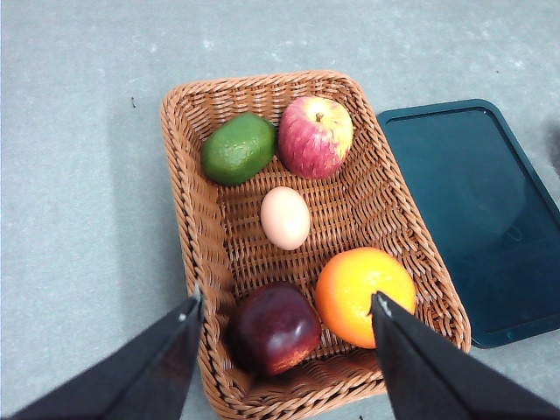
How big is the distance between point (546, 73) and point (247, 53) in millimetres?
409

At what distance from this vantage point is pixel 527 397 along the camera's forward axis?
7.3cm

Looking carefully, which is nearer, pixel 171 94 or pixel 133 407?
pixel 133 407

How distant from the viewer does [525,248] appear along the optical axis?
40.8 centimetres

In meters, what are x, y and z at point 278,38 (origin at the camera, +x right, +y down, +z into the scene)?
(-0.016, -0.222, 0.519)

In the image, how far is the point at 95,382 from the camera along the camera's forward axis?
0.078m

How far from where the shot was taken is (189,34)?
502 mm

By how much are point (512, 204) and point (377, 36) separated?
0.930 feet

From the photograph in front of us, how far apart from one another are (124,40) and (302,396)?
0.449m

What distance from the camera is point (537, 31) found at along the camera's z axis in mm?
593

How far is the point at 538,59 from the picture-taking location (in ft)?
1.839

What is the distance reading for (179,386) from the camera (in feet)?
0.341

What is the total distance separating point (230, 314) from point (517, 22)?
60.1cm

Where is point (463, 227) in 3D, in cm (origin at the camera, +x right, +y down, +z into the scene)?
(17.7, 1.8, 41.1)

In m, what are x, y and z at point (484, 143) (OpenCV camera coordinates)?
(0.226, -0.078, 0.468)

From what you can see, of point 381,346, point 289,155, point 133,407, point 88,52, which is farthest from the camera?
point 88,52

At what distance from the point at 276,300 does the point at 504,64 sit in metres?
0.479

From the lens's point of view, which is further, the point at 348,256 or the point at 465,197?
the point at 465,197

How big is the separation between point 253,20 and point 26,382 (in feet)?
1.542

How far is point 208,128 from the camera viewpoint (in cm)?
40.5

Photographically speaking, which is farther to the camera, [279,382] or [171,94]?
[171,94]

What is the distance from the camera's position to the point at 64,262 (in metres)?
0.351

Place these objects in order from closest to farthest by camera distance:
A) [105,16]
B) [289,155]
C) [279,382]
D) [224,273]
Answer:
[279,382]
[224,273]
[289,155]
[105,16]
